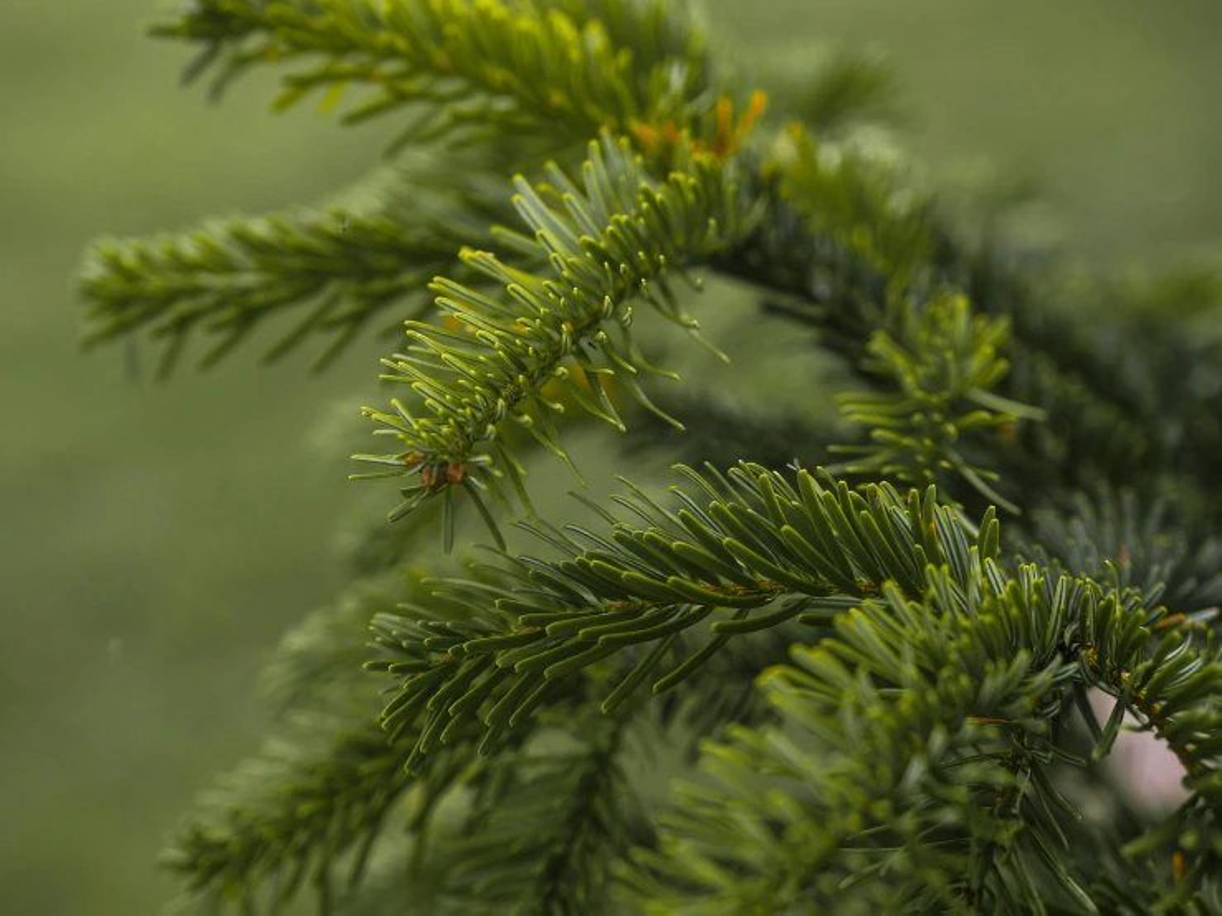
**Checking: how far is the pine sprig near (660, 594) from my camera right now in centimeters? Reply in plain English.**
The depth of the pine sprig near (660, 594) is 29.0 cm.

